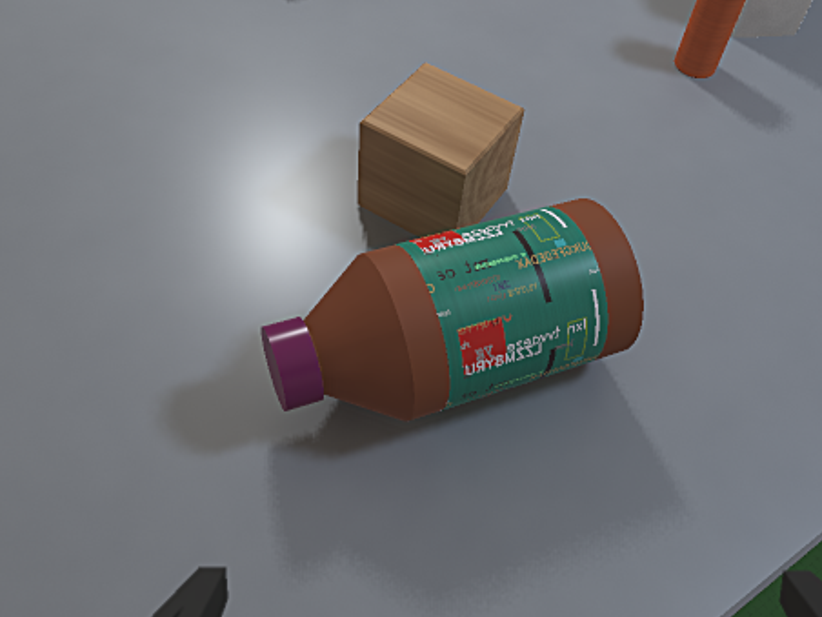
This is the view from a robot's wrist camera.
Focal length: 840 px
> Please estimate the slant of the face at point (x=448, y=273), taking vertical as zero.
86 degrees
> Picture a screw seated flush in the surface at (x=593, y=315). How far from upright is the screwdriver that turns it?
58 degrees
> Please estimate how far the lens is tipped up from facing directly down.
37 degrees
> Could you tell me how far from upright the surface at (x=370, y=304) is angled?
55 degrees
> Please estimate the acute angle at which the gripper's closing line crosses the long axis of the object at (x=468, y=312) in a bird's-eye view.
24 degrees
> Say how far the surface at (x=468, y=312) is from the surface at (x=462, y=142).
0.090 metres
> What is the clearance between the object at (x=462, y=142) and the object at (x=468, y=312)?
0.019 metres
